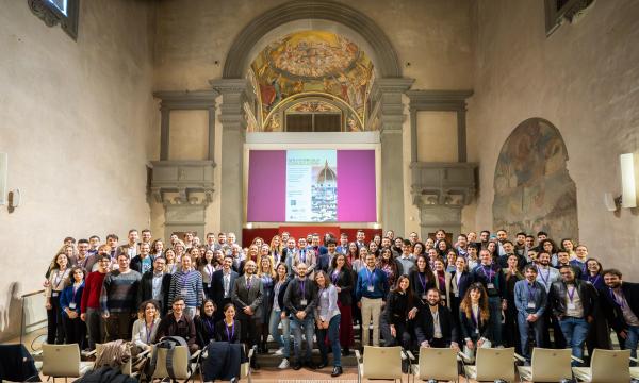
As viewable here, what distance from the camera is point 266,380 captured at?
5938 millimetres

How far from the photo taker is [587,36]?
8336 millimetres

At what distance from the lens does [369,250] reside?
8.24 m

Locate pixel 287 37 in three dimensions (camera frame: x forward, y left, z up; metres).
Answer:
(19.67, 1.42, 6.73)

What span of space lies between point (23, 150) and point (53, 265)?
260 centimetres

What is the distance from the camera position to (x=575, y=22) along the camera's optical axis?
8.69 meters

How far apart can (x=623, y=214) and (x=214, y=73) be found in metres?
11.7

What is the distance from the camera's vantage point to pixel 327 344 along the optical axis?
265 inches

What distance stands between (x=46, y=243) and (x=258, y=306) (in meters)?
4.91

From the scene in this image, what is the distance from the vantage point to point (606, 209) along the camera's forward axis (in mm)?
7742

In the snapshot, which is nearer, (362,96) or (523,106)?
(523,106)

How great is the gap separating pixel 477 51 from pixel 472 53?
1.40 ft

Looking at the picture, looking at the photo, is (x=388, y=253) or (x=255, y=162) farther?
(x=255, y=162)

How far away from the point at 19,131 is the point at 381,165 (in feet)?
31.8

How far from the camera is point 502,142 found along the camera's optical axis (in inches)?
470

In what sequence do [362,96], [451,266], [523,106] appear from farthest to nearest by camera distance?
[362,96]
[523,106]
[451,266]

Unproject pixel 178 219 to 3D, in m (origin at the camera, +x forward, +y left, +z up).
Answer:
(13.84, 4.34, -0.87)

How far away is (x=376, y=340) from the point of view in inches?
258

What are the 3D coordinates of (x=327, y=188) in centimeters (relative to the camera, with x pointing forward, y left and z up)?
(1412, -25, 8)

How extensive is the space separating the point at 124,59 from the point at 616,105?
37.8 ft

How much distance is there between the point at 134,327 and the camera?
216 inches

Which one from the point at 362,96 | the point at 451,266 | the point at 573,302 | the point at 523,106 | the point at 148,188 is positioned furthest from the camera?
the point at 362,96

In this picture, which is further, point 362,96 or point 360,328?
point 362,96
